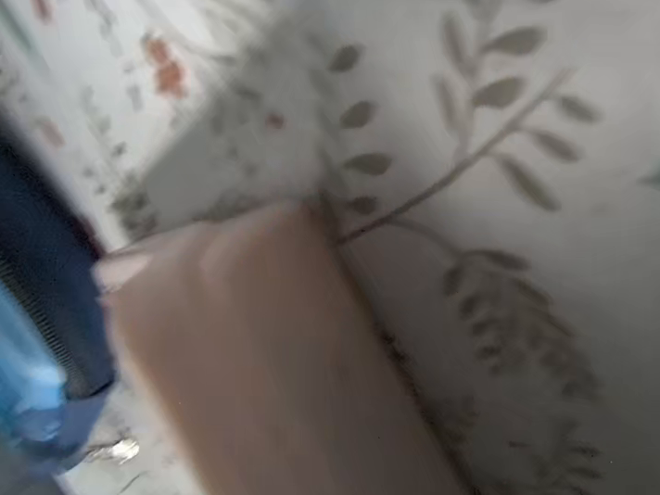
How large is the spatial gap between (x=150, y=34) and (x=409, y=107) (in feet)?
0.223

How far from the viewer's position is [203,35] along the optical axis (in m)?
0.123

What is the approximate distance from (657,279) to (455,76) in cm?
3.7

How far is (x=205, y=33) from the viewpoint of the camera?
0.121 meters

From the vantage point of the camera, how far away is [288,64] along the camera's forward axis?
108mm

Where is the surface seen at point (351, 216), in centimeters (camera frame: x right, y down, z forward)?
(0.5, -0.6, 11.7)

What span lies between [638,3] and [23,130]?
208 mm

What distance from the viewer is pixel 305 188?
124 millimetres

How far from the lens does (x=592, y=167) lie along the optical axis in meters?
0.072

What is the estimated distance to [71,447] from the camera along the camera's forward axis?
0.305m

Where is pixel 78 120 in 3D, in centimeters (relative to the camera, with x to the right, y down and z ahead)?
(-6.3, -3.3, 19.0)

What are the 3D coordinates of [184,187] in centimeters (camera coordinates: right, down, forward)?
(-3.2, -1.4, 16.3)

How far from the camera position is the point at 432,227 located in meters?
0.101

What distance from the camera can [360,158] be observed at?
10.6cm

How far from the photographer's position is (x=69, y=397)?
26.1cm

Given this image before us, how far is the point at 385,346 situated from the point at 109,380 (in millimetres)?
163

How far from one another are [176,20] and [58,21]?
5.1 cm
